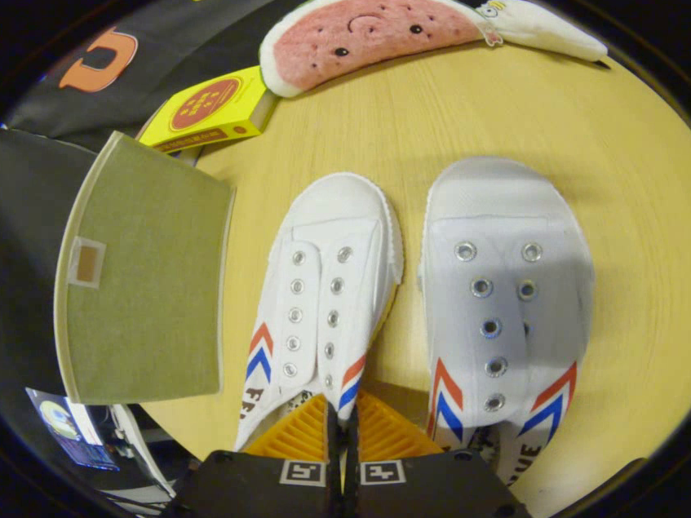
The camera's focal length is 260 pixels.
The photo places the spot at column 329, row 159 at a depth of 216mm.
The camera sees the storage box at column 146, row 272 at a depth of 176mm.
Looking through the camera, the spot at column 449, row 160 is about 167mm away.
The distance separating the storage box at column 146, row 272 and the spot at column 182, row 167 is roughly 123mm.
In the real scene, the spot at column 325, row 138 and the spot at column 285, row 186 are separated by 66mm, point to point.
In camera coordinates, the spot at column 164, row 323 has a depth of 184mm.
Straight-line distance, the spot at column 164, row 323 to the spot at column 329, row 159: 220mm.
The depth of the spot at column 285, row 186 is 230mm.
